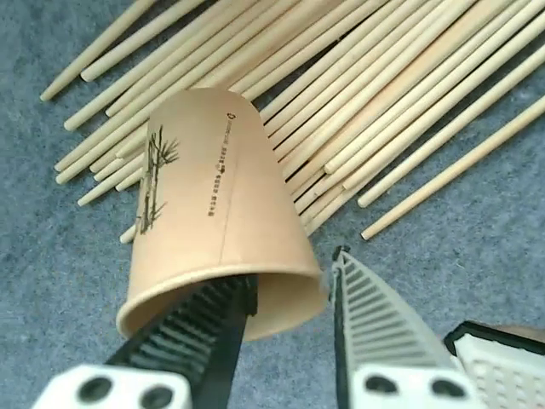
pixel <485, 308> distance from the chopsticks @ <382, 85>:
5 inches
the chopsticks @ <382, 85> depth estimate:
7 inches
depth margin pixel <500, 333> over pixel <490, 59>:
2 inches
viewer distance to pixel <293, 68>:
7 inches
distance to pixel <485, 308> minus distance to pixel <92, 392>:
5 inches
distance camera to pixel <506, 132>:
7 inches
